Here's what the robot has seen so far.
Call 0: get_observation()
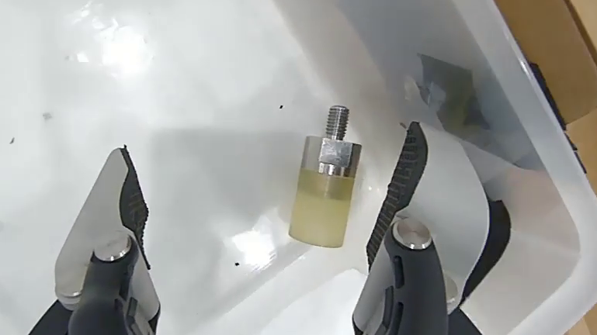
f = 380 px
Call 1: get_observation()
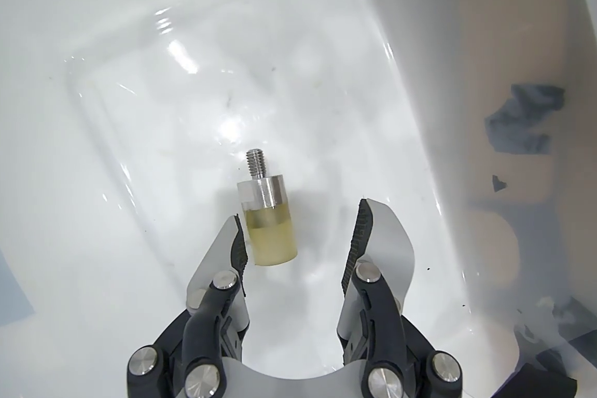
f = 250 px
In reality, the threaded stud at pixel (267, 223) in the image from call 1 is 2 cm wide.
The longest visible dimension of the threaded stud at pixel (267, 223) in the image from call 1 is 6 cm.
